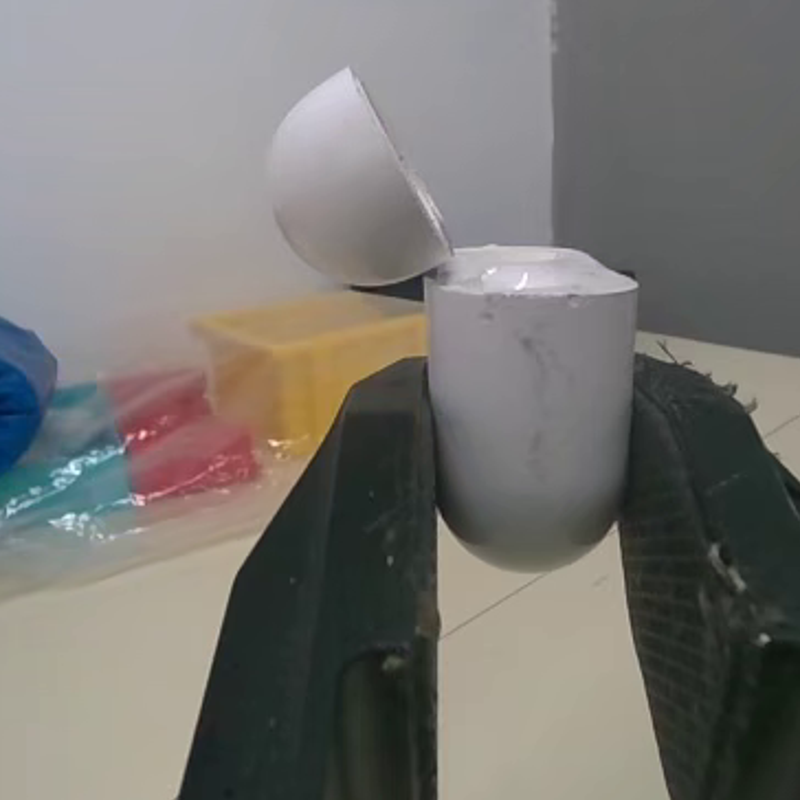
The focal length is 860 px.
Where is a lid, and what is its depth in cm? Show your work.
Pixel: (357, 216)
Edge pixels: (292, 110), (397, 281)
Size in the image = √((397 - 292)² + (281 - 110)²) = 201 px
Actual size ≈ 1.9 cm
Distance from the camera = focal length · actual size / size in the image = 860 · 1.9 / 201 = 8.1 cm
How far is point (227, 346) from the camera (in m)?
0.58
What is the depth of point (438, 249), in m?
0.09
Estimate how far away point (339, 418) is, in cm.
8.3
